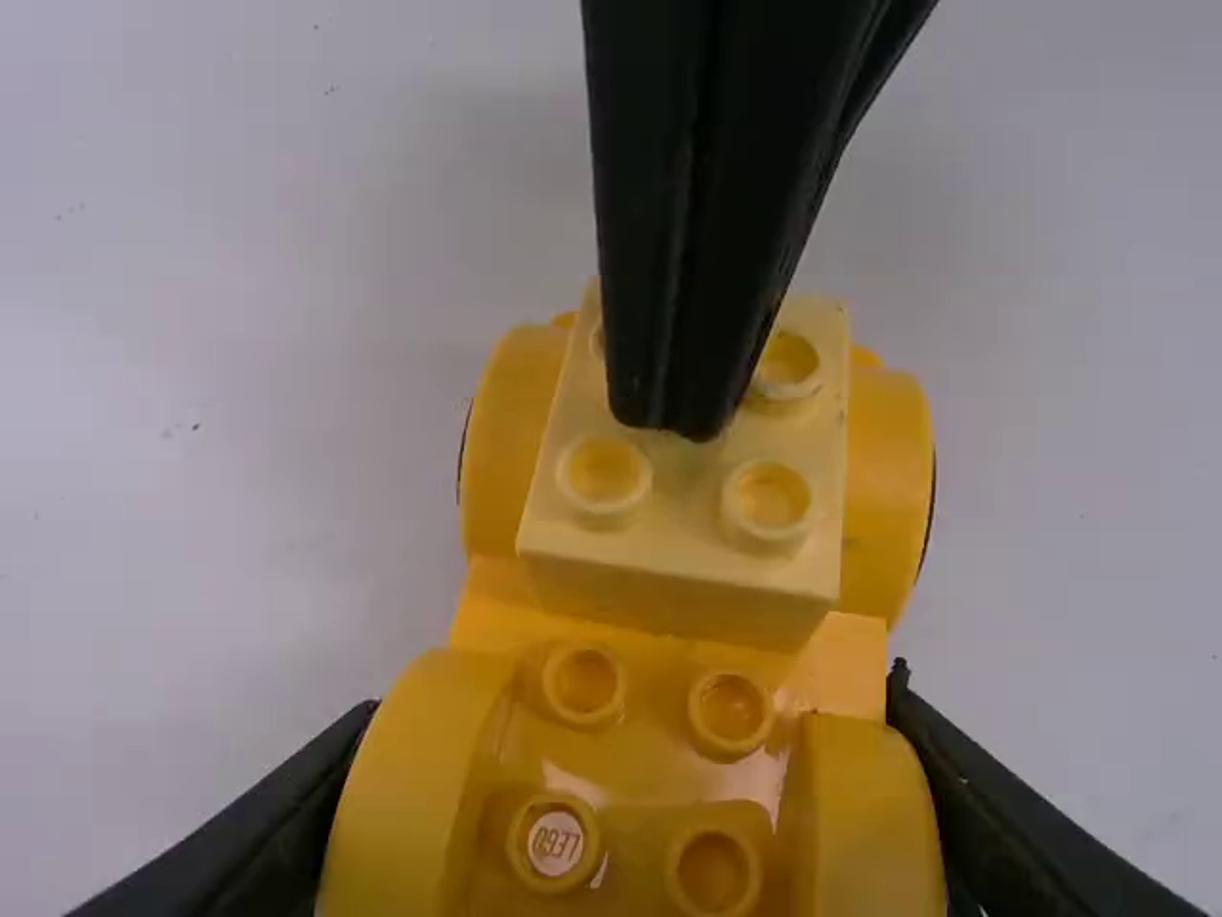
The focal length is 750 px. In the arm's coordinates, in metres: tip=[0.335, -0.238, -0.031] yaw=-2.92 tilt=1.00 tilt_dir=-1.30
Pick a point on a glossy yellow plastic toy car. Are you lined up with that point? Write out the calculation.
Glossy yellow plastic toy car: at (634, 767)
Spot straight below the gripper: (631, 736)
Error right in the image ≈ 0.002 m
Error up in the image ≈ -0.007 m
Image right, in the arm's axes = (cos(yaw), sin(yaw)) = (cos(-2.92), sin(-2.92)) = (-0.976, -0.220)
Image up, in the arm's axes = (-sin(yaw), cos(yaw)) = (0.220, -0.976)
Move = error right × image right + error up × image up = 0.002 × (-0.976, -0.220) + (-0.007) × (0.220, -0.976) = (-0.003, 0.006) m
Goal = tip + move = (0.335, -0.238) + (-0.003, 0.006) = (0.332, -0.232) m
Distance to move = √((-0.003)² + 0.006²) = 0.007 m
Lined up (within 0.02 m)? 0.007 < 0.02, so yes
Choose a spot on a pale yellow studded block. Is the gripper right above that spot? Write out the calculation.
Pale yellow studded block: at (669, 545)
Spot straight below the gripper: (631, 736)
Error right in the image ≈ 0.007 m
Error up in the image ≈ 0.011 m
Image right, in the arm's axes = (cos(yaw), sin(yaw)) = (cos(-2.92), sin(-2.92)) = (-0.976, -0.220)
Image up, in the arm's axes = (-sin(yaw), cos(yaw)) = (0.220, -0.976)
Move = error right × image right + error up × image up = 0.007 × (-0.976, -0.220) + 0.011 × (0.220, -0.976) = (-0.004, -0.012) m
Goal = tip + move = (0.335, -0.238) + (-0.004, -0.012) = (0.331, -0.250) m
Distance to move = √((-0.004)² + (-0.012)²) = 0.013 m
Lined up (within 0.02 m)? 0.013 < 0.02, so yes
